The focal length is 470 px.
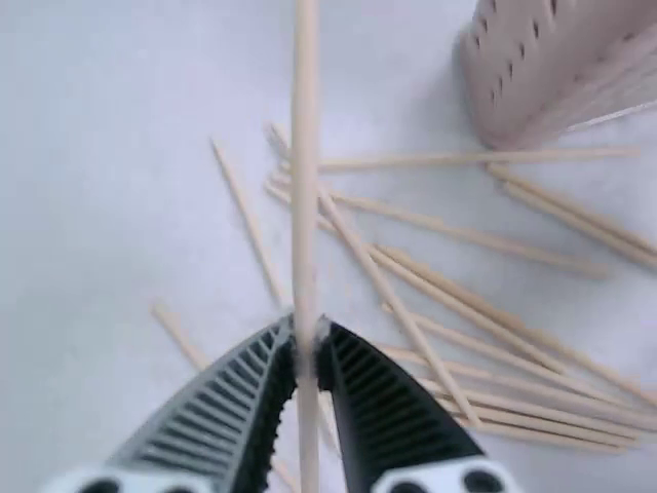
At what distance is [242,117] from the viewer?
24.5 cm

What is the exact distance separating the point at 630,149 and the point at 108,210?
0.888 feet

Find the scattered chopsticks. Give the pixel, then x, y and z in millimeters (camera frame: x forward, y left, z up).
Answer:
[462,308], at (243, -75, -35)

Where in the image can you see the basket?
(554, 62)

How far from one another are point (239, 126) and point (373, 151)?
0.071 meters

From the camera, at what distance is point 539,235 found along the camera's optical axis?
0.776 ft

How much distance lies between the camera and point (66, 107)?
0.253m

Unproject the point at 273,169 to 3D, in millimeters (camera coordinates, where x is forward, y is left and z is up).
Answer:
(246, 23, 37)

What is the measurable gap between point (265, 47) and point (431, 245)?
0.436ft

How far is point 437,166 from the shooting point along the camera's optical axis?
0.774ft

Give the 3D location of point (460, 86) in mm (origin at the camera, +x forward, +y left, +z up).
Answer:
(233, -71, 77)

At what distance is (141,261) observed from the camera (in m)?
0.258

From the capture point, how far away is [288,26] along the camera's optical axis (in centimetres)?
23.8

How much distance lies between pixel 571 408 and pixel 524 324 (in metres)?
0.051

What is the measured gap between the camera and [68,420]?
271 millimetres

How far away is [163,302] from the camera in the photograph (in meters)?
0.259
